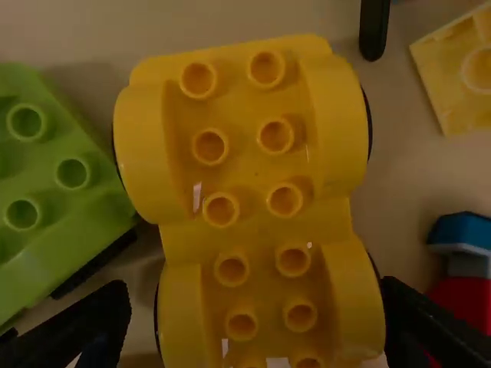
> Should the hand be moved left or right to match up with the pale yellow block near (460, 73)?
right
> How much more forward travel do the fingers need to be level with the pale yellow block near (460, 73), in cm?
2.5 centimetres
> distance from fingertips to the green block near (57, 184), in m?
0.065 metres
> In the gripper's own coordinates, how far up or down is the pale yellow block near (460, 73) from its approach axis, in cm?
up: 6.4 centimetres
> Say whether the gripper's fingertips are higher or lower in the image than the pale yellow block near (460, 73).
lower
